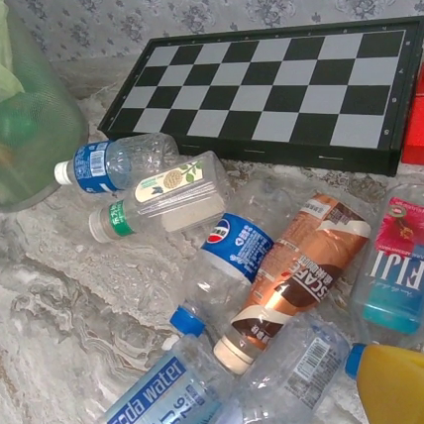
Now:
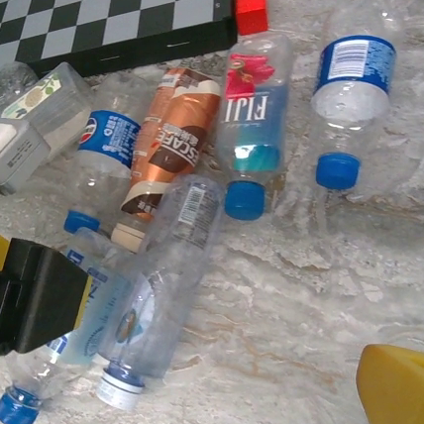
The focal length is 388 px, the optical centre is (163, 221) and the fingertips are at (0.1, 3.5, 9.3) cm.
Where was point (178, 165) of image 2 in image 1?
[304, 301]
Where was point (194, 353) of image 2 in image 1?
out of view
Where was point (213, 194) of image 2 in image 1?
[337, 352]
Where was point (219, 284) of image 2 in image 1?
out of view
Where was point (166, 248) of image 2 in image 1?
[274, 395]
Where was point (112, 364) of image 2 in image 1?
out of view
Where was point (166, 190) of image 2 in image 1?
[286, 323]
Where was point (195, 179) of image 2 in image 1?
[321, 327]
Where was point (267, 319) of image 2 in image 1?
out of view
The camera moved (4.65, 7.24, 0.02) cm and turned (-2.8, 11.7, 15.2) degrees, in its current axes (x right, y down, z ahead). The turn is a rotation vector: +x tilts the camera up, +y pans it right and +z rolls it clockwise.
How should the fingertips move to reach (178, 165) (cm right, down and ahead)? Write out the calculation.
In image 1: (304, 301)
Lens distortion: small
Corrected for the turn = (304, 301) rotated by (2.8, -11.7, -15.2) degrees = (232, 251)
Parallax in y = 251 - 165 = 86 px
Pixels from centre = 251 - 221 = 30 px
Depth = (focal length · move down - pixels from centre · move ahead) / parallax = (388 · 7.24 - 30 · 0.02) / 86 = (2809.12 - 0.6) / 86 = 2808.52 / 86 = 32.7 cm
Right of the camera = (x - centre x) · depth / focal length = (178 - 163) · 32.7 / 388 = 1.3 cm
Down from the camera = (y - centre y) · depth / focal length = (165 - 221) · 32.7 / 388 = -4.7 cm
Offset = (right, down, depth) - fingertips = (1.3, -4.7, 32.7) - (0.1, 3.5, 9.3) = (1.2, -8.2, 23.4) cm
Would closing now pinch that exact spot? no
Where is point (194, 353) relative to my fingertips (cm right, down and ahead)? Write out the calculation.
In image 1: out of view, so can't triangulate
Estimated depth ≈ 30.6 cm
Right of the camera = (x - centre x) · depth / focal length = (194 - 163) · 30.6 / 388 = 2.4 cm
Down from the camera = (y - centre y) · depth / focal length = (353 - 221) · 30.6 / 388 = 10.4 cm
Offset = (right, down, depth) - fingertips = (2.4, 10.4, 30.6) - (0.1, 3.5, 9.3) = (2.3, 6.9, 21.3) cm
Would closing now pinch that exact spot? no
